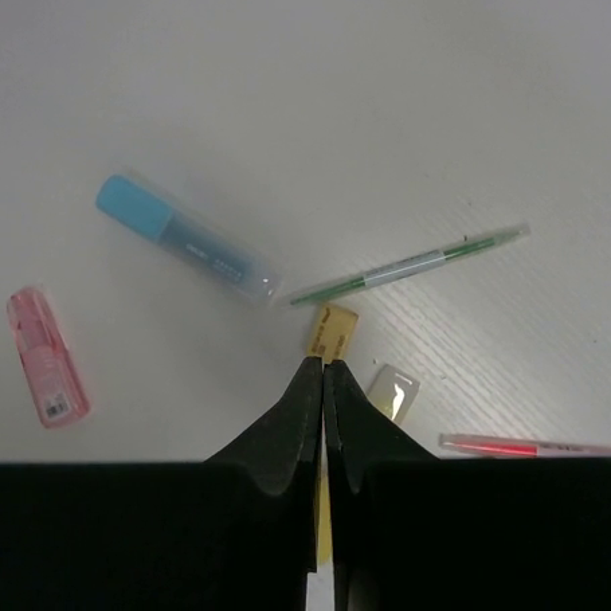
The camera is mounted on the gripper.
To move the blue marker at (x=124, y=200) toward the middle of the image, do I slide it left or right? right
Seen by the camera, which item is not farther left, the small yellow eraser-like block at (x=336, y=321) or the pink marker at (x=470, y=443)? the pink marker
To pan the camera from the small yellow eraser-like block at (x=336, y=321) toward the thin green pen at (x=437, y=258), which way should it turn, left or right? right
